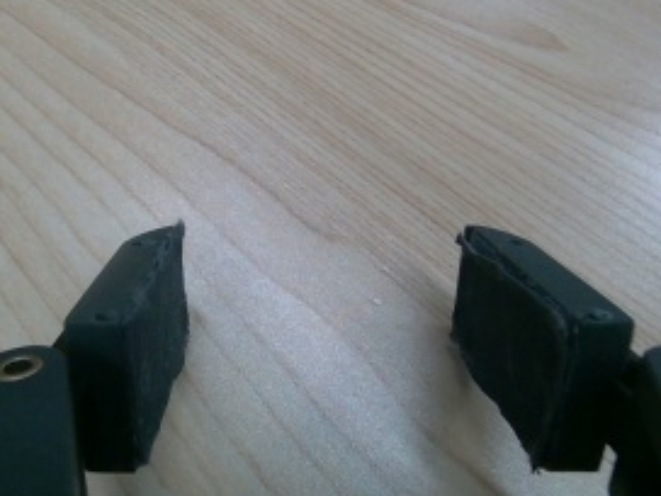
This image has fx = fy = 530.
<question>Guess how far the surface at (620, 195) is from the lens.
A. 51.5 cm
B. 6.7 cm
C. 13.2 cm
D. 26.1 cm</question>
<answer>C</answer>
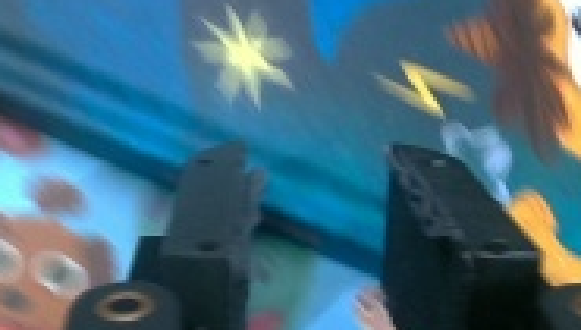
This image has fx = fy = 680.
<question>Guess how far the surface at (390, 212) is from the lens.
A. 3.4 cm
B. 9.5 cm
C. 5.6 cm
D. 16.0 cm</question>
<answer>B</answer>
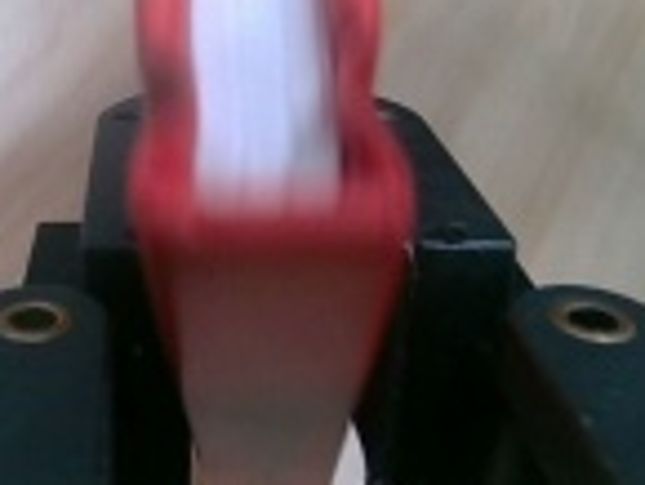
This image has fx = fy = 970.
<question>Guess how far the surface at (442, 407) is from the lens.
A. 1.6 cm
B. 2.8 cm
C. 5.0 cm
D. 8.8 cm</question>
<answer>D</answer>
